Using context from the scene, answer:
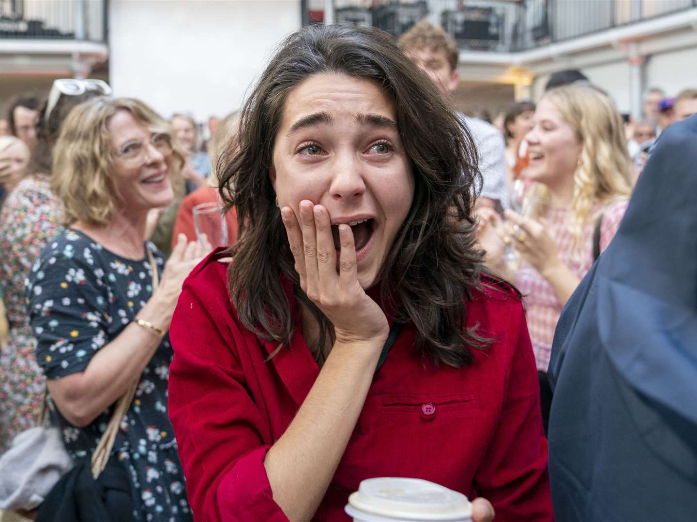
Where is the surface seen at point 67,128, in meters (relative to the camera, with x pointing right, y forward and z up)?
(-0.94, 2.56, 0.44)

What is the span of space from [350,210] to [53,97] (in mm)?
2346

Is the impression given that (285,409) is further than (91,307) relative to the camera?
No

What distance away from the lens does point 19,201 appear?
9.69 feet

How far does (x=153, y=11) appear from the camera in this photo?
17166 mm

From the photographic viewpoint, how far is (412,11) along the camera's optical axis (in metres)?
20.0

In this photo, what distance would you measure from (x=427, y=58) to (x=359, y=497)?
10.2ft

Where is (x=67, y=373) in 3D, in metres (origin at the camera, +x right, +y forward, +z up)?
(-0.74, 2.01, -0.30)

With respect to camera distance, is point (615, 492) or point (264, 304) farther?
point (264, 304)

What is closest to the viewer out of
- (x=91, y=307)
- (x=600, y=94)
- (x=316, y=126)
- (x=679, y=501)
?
(x=679, y=501)

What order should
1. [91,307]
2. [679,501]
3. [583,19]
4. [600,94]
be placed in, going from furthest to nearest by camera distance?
[583,19]
[600,94]
[91,307]
[679,501]

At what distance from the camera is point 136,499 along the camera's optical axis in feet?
6.60

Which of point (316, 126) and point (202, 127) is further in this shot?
point (202, 127)

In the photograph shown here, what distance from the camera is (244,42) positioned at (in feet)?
57.2

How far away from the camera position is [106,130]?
8.21 ft

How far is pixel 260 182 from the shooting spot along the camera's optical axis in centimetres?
151

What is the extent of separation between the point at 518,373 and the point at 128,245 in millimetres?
1420

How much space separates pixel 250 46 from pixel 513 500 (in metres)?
17.2

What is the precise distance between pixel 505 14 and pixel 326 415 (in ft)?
72.6

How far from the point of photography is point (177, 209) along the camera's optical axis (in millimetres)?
3809

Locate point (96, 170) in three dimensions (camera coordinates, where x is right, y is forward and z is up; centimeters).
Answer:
(-80, 243, 29)

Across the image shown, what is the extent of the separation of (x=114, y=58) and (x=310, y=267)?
1740cm

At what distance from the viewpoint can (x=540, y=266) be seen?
8.81ft
